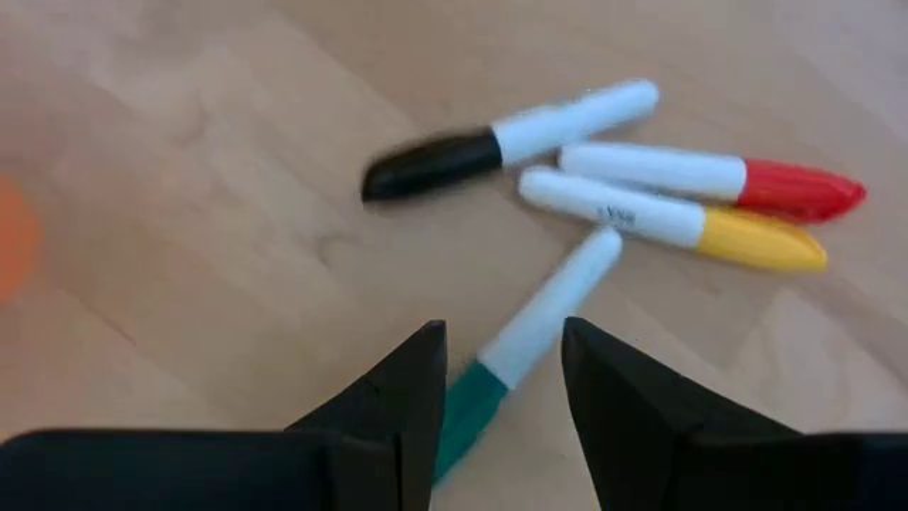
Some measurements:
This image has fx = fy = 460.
1. Counting pixel rows from the top of the image, which of the white barrel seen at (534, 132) or the yellow cap seen at (748, 239) has the higher row index?
[A] the white barrel
[B] the yellow cap
B
2. If a divider is placed between the yellow cap seen at (748, 239) and the white barrel, on which side of it in the image does the white barrel end up, left or right?
[A] right
[B] left
B
3. A person stands across from the camera looking straight at it. To that person, is the white barrel on the right or left side of the yellow cap seen at (748, 239)?
[A] left
[B] right
B
